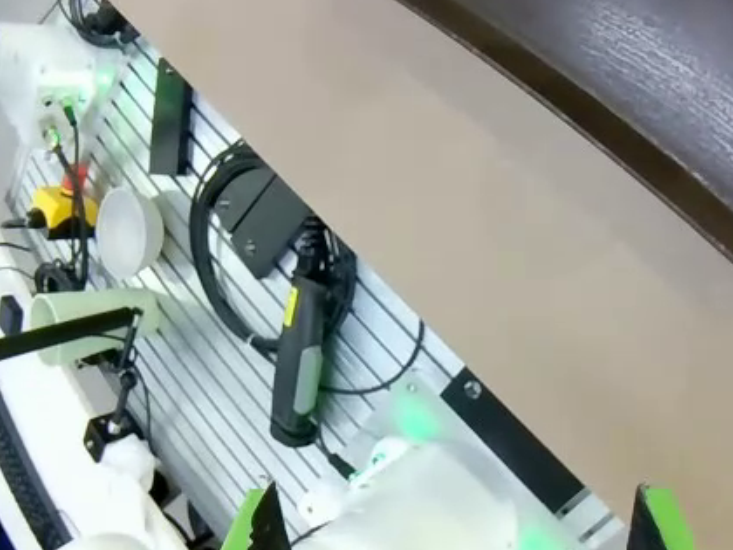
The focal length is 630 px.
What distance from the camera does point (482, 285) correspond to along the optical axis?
0.385m

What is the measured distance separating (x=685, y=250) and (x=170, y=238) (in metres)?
0.626

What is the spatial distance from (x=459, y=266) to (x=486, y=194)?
0.158ft

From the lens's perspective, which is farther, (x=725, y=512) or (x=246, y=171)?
(x=246, y=171)

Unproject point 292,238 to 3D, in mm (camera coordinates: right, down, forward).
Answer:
(-76, -38, 647)

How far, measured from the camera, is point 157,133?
0.751m

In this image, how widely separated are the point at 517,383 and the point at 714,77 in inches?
8.46

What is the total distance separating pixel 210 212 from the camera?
2.352ft

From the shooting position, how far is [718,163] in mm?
294

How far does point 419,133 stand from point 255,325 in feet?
1.216

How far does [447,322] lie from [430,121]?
0.423 feet

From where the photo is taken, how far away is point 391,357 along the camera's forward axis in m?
0.603

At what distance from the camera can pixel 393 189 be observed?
0.415 metres

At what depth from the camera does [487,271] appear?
38.2 cm

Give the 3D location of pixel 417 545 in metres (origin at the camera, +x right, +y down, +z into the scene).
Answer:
(0.035, 0.204, 0.448)

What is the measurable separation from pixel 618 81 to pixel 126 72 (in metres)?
0.703

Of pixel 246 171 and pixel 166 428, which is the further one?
pixel 166 428

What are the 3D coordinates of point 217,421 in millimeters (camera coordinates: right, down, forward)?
(-189, 179, 764)

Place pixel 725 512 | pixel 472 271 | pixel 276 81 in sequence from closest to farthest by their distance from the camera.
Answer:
pixel 725 512 → pixel 472 271 → pixel 276 81

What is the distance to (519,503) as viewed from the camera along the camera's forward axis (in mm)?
525

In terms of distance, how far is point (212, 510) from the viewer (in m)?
0.794

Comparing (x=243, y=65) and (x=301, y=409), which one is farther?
(x=301, y=409)

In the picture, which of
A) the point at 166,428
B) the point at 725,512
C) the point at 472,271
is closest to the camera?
the point at 725,512
